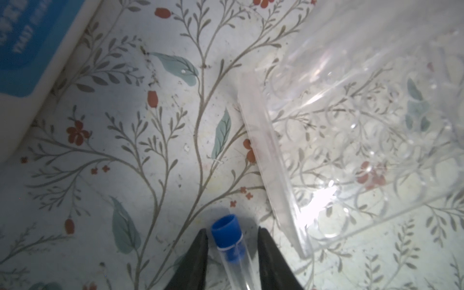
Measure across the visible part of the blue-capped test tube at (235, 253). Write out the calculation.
Physical size ≈ 1.6 cm
Opposite edges: (221, 258), (247, 250)
Size in the image = √((247 − 221)² + (258 − 250)²) = 27 px
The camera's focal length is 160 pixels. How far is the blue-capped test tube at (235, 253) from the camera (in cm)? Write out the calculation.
Depth = focal length × physical size ÷ size in the image = 160 × 1.6 ÷ 27 = 9.5 cm
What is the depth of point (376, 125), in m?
0.10
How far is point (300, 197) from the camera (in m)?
0.10
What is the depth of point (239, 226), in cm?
9.7
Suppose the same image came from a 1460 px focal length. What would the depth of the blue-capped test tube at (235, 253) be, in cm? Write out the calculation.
Depth = focal length × physical size ÷ size in the image = 1460 × 1.6 ÷ 27 = 86.5 cm
